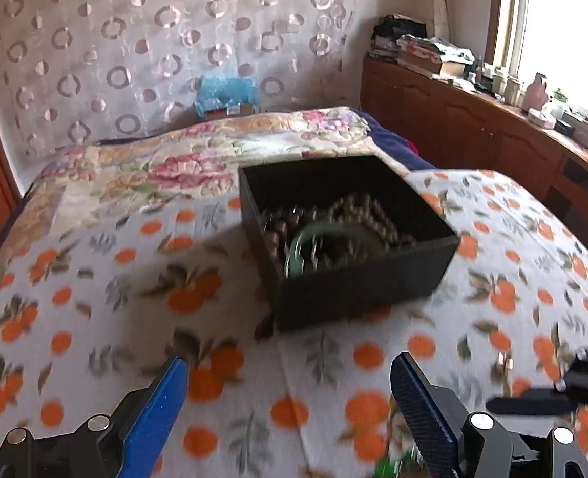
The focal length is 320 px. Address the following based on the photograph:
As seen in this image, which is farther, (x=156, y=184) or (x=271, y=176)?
(x=156, y=184)

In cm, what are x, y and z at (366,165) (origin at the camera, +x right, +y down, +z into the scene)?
(6.7, -6.9, 28.2)

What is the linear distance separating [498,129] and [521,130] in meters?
0.132

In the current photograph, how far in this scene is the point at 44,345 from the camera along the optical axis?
173mm

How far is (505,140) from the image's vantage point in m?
1.160

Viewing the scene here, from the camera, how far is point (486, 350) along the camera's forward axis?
0.188 meters

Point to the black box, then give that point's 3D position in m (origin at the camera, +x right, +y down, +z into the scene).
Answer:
[342, 235], at (0.038, -0.003, 0.245)

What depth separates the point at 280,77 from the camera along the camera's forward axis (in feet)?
6.172

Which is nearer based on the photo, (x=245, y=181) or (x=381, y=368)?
(x=381, y=368)

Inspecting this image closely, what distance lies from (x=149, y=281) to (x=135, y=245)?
0.167 ft

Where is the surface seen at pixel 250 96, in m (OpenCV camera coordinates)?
(-0.265, -0.891, 1.808)

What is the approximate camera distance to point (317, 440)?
14.4 centimetres

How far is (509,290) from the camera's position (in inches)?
9.24

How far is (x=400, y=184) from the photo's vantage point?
252mm

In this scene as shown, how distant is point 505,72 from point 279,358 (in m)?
2.014

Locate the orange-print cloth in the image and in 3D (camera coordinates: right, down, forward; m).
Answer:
[240,409], at (-0.030, 0.095, 0.157)

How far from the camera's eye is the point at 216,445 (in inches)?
5.48

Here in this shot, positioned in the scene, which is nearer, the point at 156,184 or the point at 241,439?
the point at 241,439

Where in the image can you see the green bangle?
(317, 248)

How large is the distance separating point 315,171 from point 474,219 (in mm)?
191
